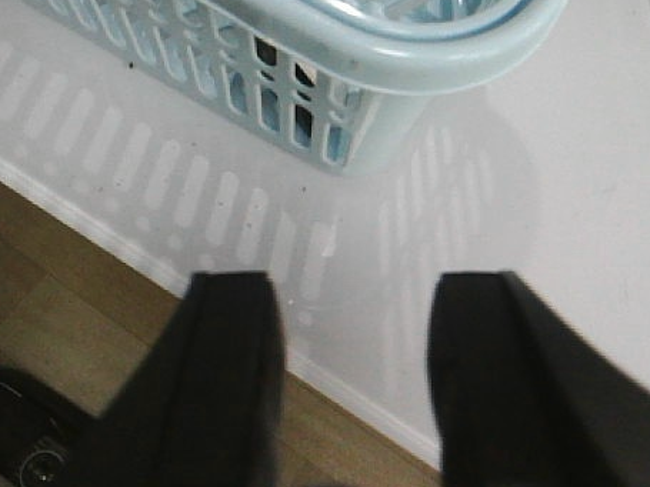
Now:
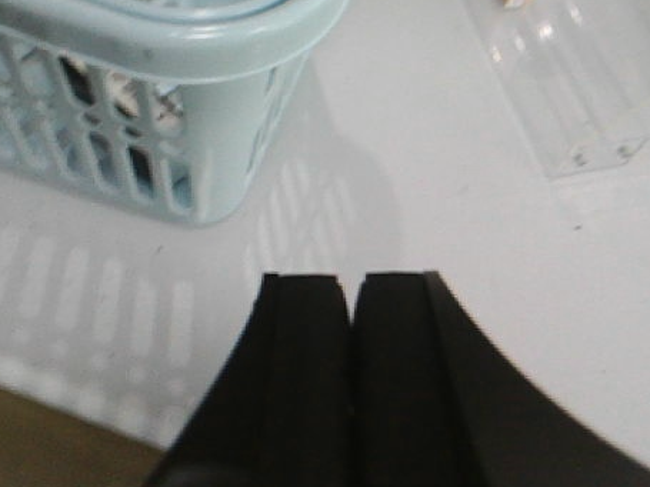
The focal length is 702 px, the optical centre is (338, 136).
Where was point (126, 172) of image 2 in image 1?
[289, 121]
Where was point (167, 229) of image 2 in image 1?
[311, 172]
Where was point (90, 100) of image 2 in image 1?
[271, 63]
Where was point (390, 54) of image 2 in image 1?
[556, 30]
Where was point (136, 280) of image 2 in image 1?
[277, 215]
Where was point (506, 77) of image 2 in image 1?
out of view
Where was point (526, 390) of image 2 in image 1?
on the gripper
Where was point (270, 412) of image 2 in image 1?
on the gripper
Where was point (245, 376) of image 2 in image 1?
on the gripper
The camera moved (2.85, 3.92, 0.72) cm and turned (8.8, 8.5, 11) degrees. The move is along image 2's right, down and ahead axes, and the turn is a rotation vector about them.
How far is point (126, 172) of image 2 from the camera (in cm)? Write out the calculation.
Same point in image 1: (289, 121)
Lens distortion: small
Corrected for the turn = (289, 121) rotated by (-8.8, -8.5, -11) degrees = (190, 250)
Parallax in y = 250 - 172 = 78 px
Pixels from centre = 250 - 136 = 114 px
Depth = (focal length × move down - pixels from centre × move ahead) / parallax = (702 × 3.92 - 114 × 0.72) / 78 = (2751.84 - 82.08) / 78 = 2669.76 / 78 = 34.2 cm
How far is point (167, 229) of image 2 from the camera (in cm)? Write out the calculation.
Same point in image 1: (311, 172)
Lens distortion: small
Corrected for the turn = (311, 172) rotated by (-8.8, -8.5, -11) degrees = (222, 298)
Parallax in y = 298 - 229 = 69 px
Pixels from centre = 298 - 136 = 162 px
Depth = (focal length × move down - pixels from centre × move ahead) / parallax = (702 × 3.92 - 162 × 0.72) / 69 = (2751.84 - 116.64) / 69 = 2635.2 / 69 = 38.2 cm
